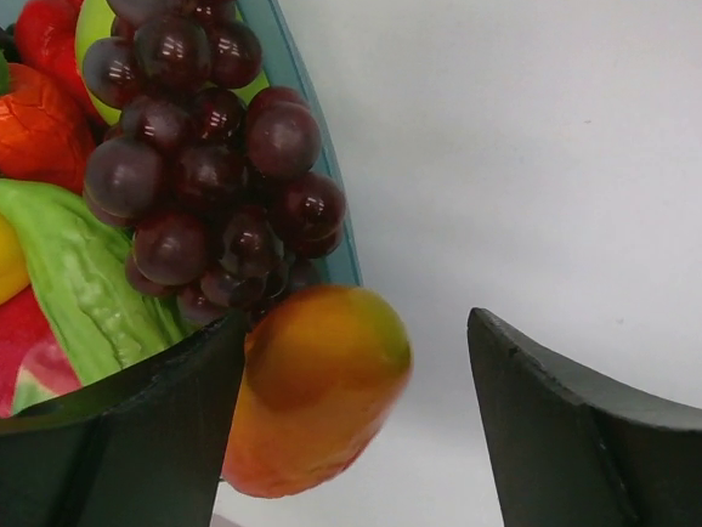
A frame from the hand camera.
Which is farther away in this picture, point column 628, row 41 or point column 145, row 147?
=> point column 628, row 41
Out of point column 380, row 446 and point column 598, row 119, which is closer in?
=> point column 598, row 119
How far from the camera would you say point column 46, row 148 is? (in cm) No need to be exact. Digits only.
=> 19
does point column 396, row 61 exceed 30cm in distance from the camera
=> nope
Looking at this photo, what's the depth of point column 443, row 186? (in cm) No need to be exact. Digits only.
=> 23
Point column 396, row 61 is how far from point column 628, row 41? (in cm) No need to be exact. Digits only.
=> 9
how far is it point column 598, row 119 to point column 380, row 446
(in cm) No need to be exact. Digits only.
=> 22
